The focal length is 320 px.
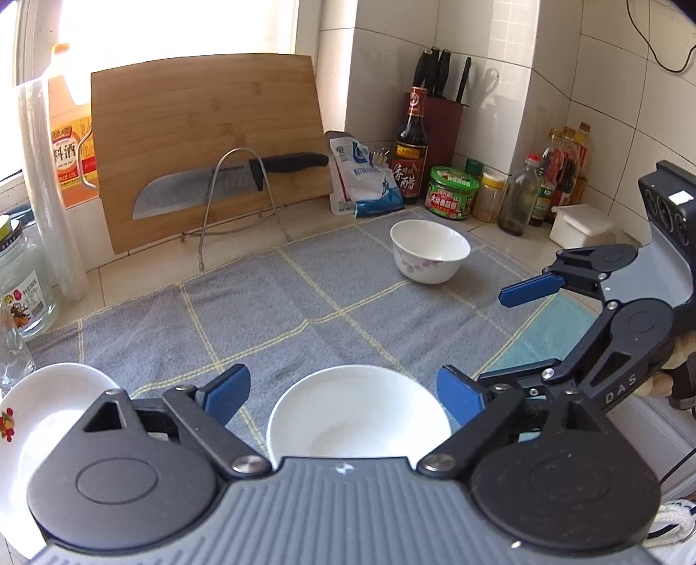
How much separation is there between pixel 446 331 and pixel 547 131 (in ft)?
2.201

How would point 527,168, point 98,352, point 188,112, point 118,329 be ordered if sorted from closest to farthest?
point 98,352
point 118,329
point 188,112
point 527,168

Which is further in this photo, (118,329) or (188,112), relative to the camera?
(188,112)

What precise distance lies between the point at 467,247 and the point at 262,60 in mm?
415

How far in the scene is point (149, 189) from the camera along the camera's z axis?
337 mm

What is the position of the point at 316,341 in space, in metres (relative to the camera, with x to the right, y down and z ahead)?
(-0.029, 0.051, 0.329)

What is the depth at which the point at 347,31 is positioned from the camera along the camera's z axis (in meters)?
0.473

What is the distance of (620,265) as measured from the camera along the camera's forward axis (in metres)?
0.165

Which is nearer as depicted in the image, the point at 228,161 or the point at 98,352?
the point at 98,352

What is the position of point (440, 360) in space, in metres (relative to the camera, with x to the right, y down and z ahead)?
(0.100, 0.072, 0.325)

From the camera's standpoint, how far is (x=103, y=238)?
382 mm

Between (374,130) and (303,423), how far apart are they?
0.616 meters

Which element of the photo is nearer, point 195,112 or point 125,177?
point 125,177

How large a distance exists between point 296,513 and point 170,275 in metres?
0.426

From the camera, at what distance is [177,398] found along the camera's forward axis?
9.0cm

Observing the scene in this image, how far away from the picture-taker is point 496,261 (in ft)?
1.644

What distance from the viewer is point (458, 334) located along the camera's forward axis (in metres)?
0.359

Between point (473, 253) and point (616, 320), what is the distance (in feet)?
1.301

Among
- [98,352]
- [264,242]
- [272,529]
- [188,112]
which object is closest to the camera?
[272,529]

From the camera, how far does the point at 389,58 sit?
1.783 ft

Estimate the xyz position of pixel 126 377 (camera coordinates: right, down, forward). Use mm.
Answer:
(-214, 84, 259)

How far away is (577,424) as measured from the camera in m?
0.069

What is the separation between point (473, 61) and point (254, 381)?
0.739 metres
